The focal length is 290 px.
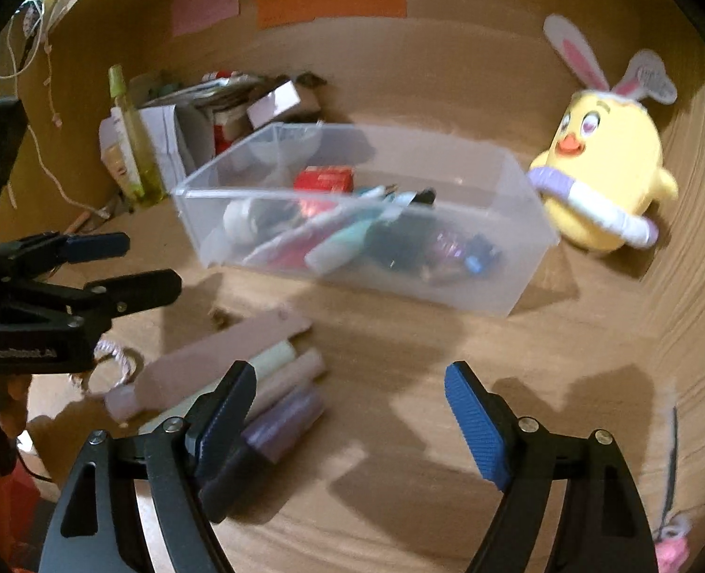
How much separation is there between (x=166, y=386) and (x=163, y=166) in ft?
1.02

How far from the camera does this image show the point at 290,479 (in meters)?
0.12

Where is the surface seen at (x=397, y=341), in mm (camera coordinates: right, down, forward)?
(28, 34, 178)

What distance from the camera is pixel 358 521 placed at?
4.07 inches

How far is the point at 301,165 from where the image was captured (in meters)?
0.31

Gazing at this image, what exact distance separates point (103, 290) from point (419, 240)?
0.17 metres

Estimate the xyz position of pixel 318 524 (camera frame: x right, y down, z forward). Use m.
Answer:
(-0.016, 0.112, 0.102)

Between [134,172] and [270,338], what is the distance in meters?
0.33

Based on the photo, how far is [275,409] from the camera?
0.13 meters

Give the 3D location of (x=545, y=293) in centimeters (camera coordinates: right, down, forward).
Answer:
(16.0, 0.5, 20.2)

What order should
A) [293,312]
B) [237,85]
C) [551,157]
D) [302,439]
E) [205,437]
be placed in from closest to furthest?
[205,437] < [302,439] < [293,312] < [551,157] < [237,85]

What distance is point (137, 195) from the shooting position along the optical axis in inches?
12.51

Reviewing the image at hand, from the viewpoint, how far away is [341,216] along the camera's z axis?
16.3 cm

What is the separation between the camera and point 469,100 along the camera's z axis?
289 mm

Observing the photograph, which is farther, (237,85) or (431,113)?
(431,113)

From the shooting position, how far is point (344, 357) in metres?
0.17

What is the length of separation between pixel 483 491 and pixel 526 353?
9.6 cm

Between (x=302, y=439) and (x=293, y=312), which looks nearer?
(x=302, y=439)

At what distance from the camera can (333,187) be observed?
0.26m

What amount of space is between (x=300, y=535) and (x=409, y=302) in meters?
0.16

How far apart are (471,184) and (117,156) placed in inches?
18.10

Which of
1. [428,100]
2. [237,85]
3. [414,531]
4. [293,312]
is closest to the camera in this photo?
[414,531]

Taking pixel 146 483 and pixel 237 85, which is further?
pixel 237 85
